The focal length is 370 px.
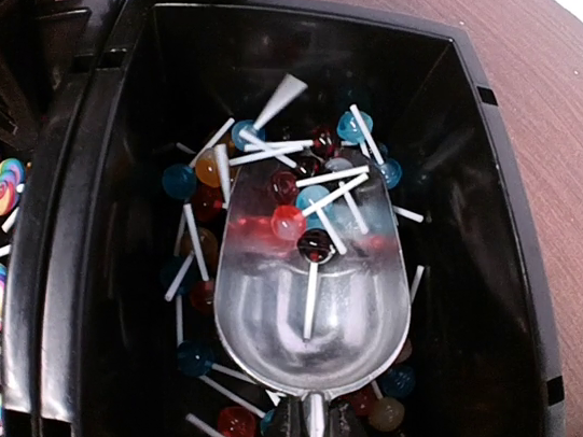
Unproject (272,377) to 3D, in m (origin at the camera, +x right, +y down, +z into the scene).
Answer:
(-0.005, 0.042, 0.091)

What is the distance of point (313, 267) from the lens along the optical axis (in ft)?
0.382

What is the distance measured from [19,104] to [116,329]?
3.48 inches

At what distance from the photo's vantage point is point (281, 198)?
0.131 meters

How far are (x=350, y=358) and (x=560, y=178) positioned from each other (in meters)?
0.195

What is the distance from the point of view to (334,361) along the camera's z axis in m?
0.100

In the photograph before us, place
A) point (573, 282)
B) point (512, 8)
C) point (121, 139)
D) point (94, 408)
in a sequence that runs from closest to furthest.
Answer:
1. point (94, 408)
2. point (121, 139)
3. point (573, 282)
4. point (512, 8)

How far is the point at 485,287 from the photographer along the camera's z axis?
0.094m

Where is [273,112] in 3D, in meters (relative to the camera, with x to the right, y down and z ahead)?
(-0.007, -0.041, 0.137)

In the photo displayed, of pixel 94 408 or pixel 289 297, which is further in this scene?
pixel 289 297

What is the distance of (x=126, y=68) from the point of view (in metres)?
0.083

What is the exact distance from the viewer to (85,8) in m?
0.090

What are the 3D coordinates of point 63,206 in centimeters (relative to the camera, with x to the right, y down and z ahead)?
(-4.9, -0.3, 6.8)

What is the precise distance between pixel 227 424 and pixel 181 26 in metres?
0.142

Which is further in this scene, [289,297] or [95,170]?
[289,297]

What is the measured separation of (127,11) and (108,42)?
1.4 cm

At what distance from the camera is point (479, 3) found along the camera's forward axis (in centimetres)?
27.0

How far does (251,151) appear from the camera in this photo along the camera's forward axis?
135 mm

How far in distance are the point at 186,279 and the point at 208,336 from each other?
0.024 meters

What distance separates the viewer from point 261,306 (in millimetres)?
108

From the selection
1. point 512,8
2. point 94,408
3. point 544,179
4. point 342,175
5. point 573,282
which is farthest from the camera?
point 512,8

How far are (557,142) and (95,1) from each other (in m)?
0.274
